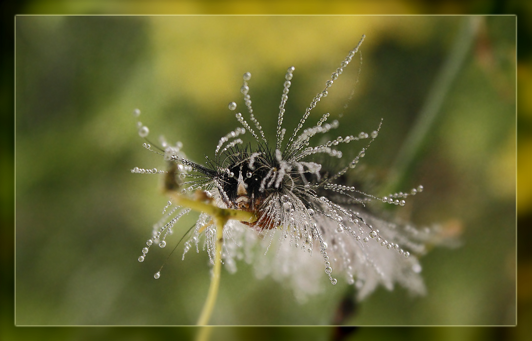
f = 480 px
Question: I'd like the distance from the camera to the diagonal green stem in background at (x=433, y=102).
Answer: The diagonal green stem in background at (x=433, y=102) appears at a camera distance of 42mm.

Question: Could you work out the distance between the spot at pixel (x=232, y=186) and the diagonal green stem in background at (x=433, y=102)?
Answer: The direct distance between the spot at pixel (x=232, y=186) and the diagonal green stem in background at (x=433, y=102) works out to 22mm.

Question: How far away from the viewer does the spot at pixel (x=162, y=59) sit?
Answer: The z-distance from the camera to the spot at pixel (x=162, y=59) is 42mm.

